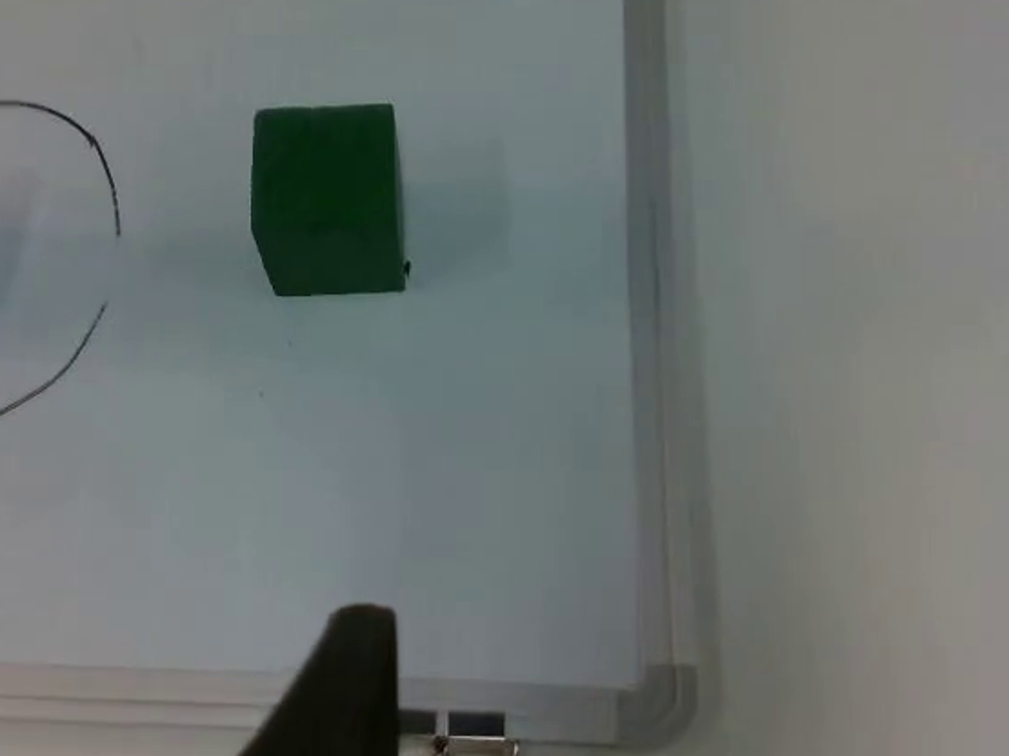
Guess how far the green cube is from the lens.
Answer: around 361 mm
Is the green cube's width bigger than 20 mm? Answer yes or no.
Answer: yes
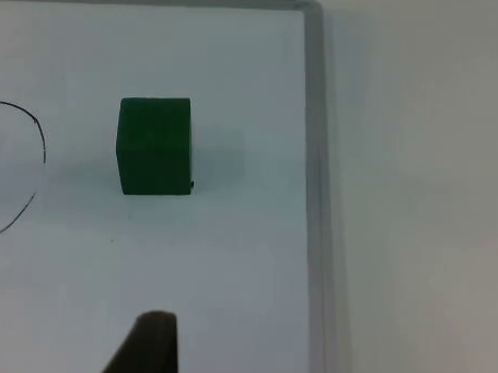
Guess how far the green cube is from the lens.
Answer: around 432 mm
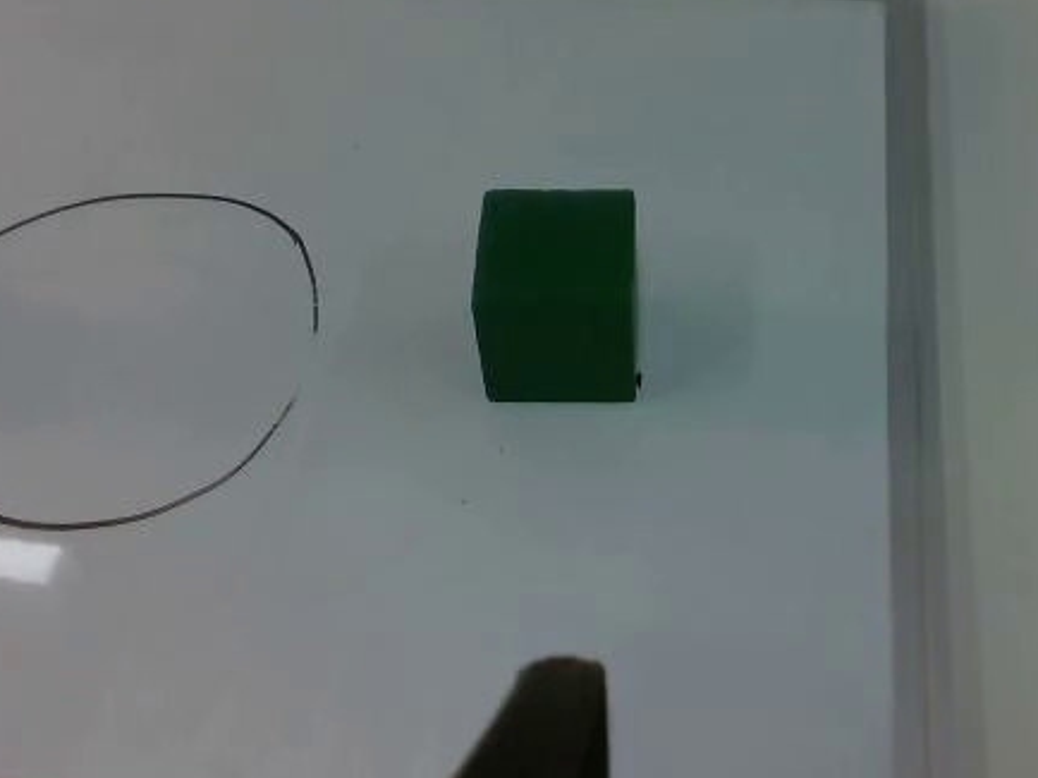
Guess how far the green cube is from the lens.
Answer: around 432 mm
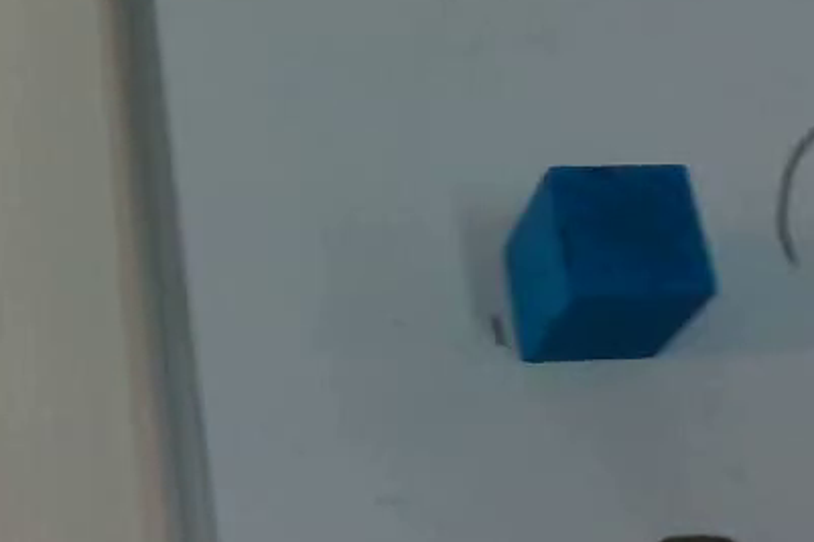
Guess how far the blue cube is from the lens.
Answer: around 398 mm
